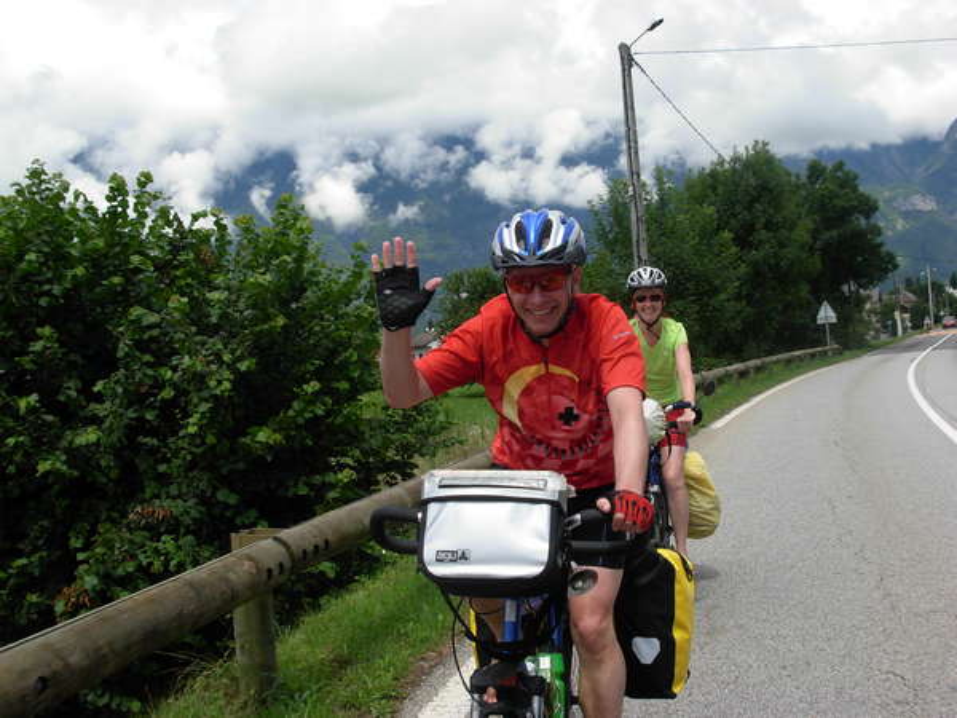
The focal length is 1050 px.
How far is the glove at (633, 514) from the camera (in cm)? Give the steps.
Edge pixels: (633, 491), (633, 532)
True size ≈ 8.2 cm
Size in pixels = 532 - 491 = 41 px
Distance from the camera = focal length · true size / size in pixels = 1050 · 8.2 / 41 = 210.0 cm
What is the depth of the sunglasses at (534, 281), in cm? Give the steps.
Edge pixels: (504, 280), (572, 275)
True size ≈ 15.4 cm
Size in pixels = √((572 - 504)² + (280 - 275)²) = 68 px
Distance from the camera = focal length · true size / size in pixels = 1050 · 15.4 / 68 = 237.8 cm
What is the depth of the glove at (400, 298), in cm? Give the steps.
Edge pixels: (398, 265), (398, 330)
True size ≈ 13.7 cm
Size in pixels = 330 - 265 = 65 px
Distance from the camera = focal length · true size / size in pixels = 1050 · 13.7 / 65 = 221.3 cm
